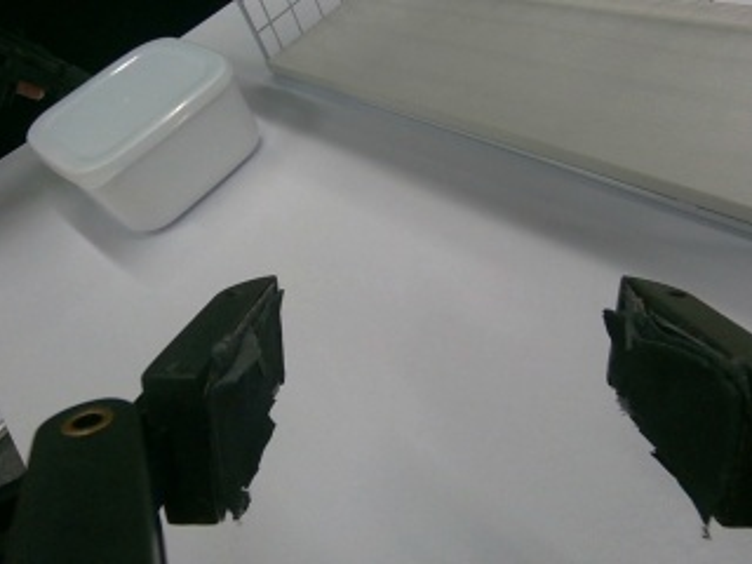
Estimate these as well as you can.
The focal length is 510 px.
How broad is the container? Answer in a sentence.
Answer: A grasp on the container requires a jaw opening of about 115 millimeters.
For this image, determine the depth of the container. Answer in a sentence.
Answer: The depth of the container is 302 millimeters.
